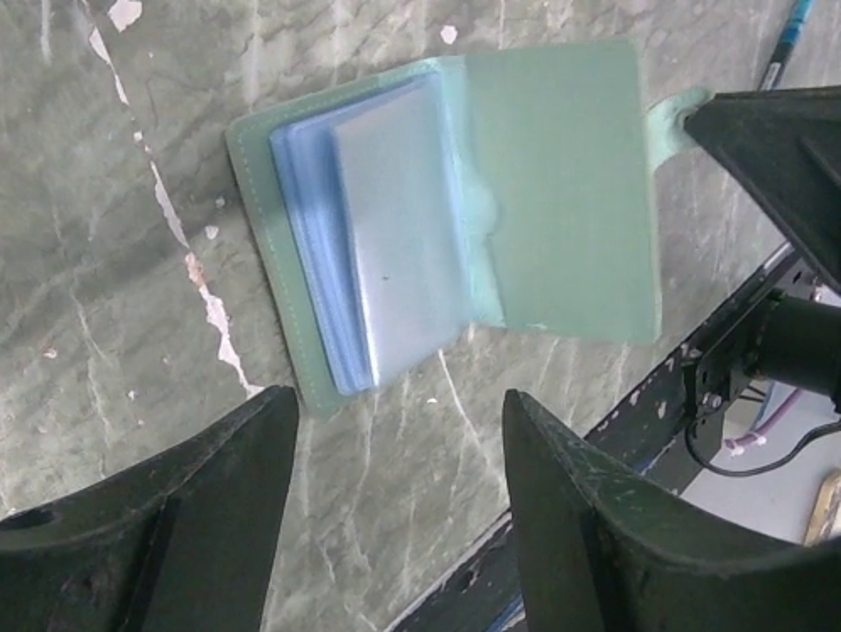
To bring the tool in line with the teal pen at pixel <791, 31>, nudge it right.
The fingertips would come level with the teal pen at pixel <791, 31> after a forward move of 32.4 cm.
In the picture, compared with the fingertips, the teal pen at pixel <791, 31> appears higher.
